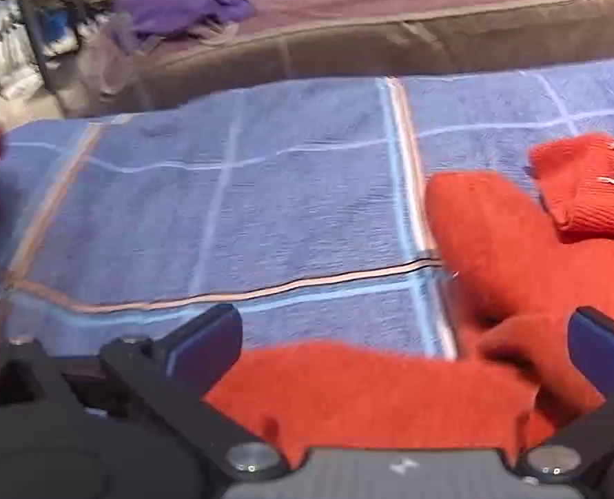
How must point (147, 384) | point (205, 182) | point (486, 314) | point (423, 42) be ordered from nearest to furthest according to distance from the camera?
1. point (147, 384)
2. point (486, 314)
3. point (205, 182)
4. point (423, 42)

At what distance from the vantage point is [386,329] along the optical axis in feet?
0.95

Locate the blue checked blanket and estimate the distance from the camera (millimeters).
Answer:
(274, 190), 409 millimeters

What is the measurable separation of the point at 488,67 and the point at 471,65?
3.4 centimetres

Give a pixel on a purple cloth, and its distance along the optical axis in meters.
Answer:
(185, 1), 0.853 meters

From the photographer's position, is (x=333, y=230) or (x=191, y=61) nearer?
(x=333, y=230)

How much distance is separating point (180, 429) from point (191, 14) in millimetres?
910

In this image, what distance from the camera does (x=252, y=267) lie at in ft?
1.16

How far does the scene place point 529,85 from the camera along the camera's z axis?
0.45 metres

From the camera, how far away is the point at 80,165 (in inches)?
17.74

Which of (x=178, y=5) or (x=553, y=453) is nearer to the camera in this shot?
(x=553, y=453)

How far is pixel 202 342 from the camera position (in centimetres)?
12.0

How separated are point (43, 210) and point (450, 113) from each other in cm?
37.1

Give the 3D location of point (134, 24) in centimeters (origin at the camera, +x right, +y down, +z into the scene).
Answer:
(-33.5, -40.0, 85.6)

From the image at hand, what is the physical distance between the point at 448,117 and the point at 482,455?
0.42 m

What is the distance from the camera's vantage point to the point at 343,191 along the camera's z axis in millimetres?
389

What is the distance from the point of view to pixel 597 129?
38.4 cm

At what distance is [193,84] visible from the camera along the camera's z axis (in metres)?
0.84

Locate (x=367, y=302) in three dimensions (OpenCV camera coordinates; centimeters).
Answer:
(3.6, 3.2, 30.8)
